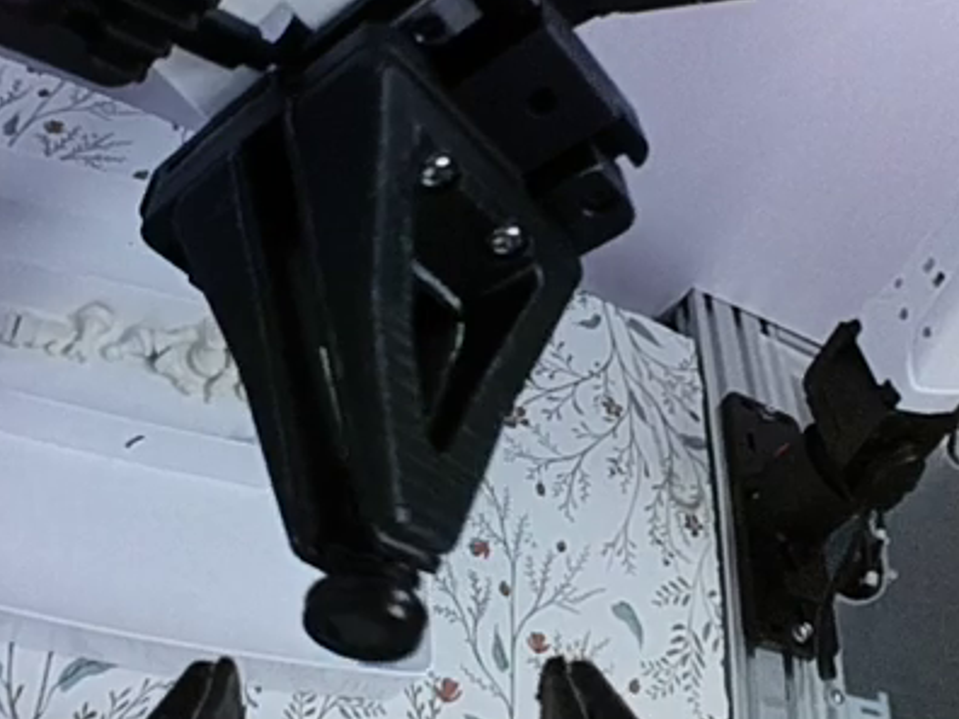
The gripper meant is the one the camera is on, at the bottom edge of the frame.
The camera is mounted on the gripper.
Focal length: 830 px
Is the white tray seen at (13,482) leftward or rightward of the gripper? left
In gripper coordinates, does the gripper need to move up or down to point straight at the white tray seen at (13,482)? down
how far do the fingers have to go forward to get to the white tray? 19.8 centimetres
